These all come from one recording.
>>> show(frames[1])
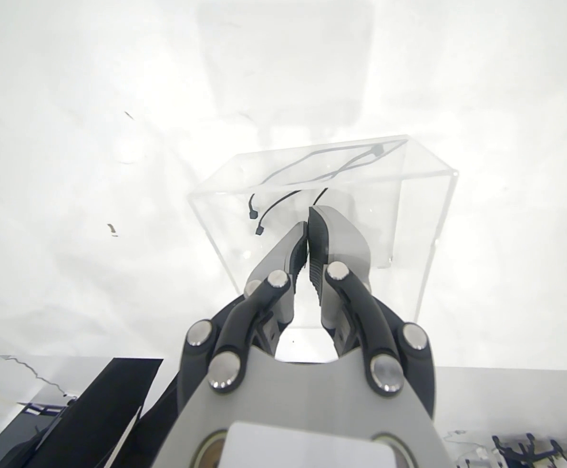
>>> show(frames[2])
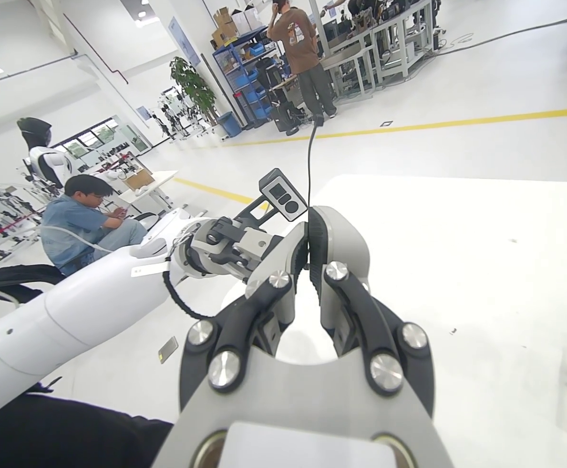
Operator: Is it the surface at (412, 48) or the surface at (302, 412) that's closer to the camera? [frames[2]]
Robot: The surface at (302, 412).
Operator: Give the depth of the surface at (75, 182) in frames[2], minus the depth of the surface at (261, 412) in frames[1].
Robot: 164.6 cm.
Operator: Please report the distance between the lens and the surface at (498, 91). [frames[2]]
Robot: Around 175.4 cm.
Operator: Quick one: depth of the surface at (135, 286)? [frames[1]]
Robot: Around 20.9 cm.
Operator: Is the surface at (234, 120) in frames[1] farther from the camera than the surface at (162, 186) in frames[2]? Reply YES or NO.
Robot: NO.
